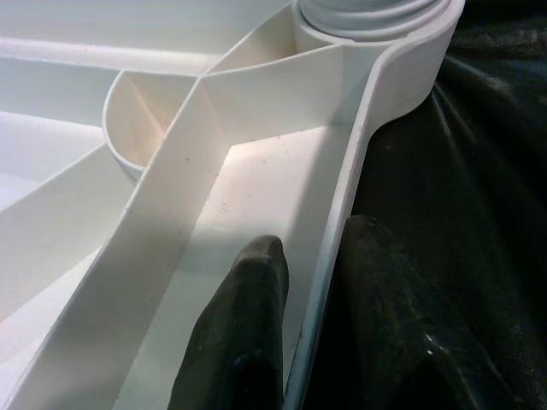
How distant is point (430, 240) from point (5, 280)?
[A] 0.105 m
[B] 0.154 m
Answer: B
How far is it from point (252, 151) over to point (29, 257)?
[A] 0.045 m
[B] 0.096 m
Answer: B
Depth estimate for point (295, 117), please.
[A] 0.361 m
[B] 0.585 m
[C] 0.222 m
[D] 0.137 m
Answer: D
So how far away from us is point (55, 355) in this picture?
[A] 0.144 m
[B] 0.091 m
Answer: B
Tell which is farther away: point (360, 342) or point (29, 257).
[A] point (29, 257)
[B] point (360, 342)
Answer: A
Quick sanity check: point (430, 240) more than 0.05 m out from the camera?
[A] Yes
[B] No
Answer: A
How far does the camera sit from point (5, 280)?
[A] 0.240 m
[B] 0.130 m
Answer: B
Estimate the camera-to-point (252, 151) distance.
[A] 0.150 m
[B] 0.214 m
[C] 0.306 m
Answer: A
